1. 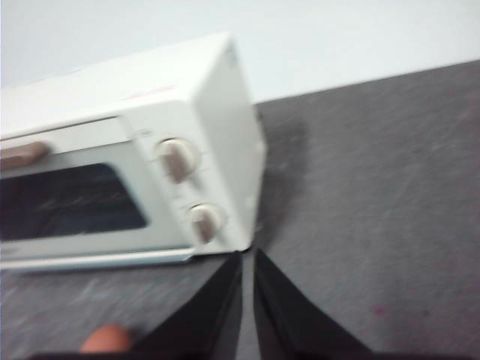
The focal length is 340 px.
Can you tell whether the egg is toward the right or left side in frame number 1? left
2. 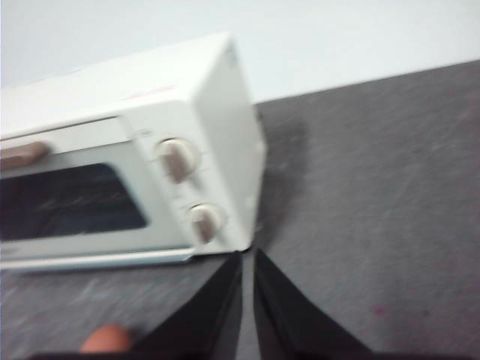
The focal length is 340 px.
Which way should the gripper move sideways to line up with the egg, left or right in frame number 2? left
